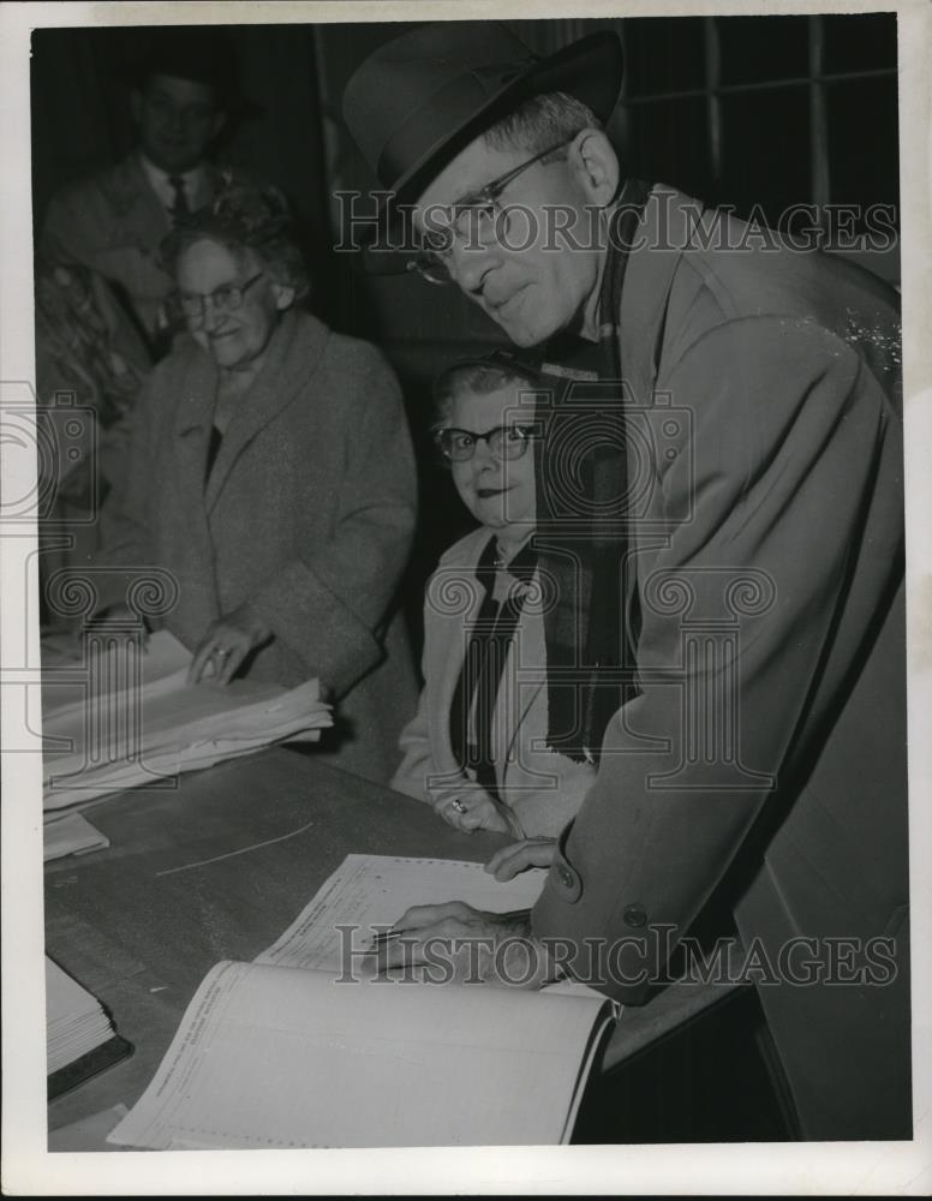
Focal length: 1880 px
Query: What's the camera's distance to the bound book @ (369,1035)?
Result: 1.77 m.
